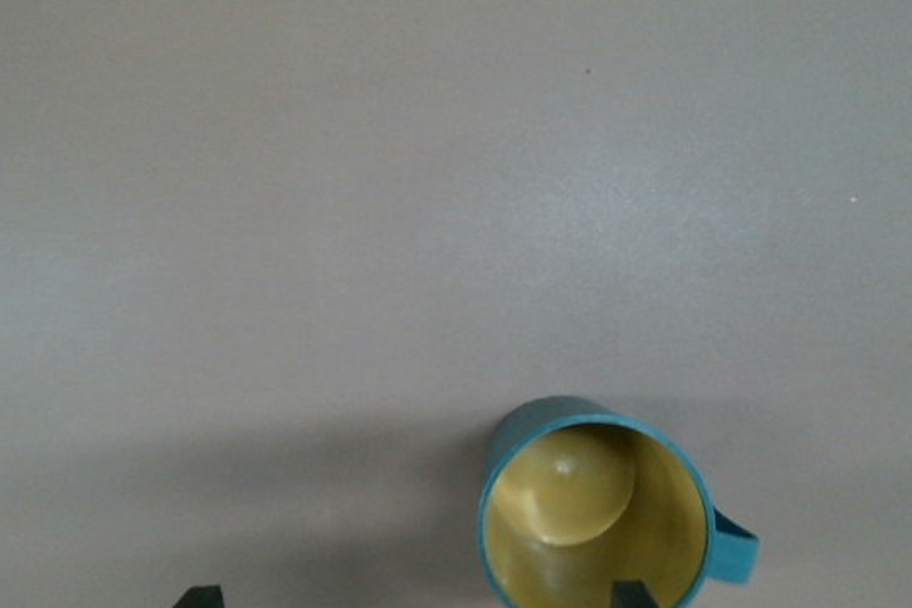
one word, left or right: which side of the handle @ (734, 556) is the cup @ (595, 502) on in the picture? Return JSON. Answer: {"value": "left"}
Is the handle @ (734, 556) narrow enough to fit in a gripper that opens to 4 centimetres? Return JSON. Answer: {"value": true}
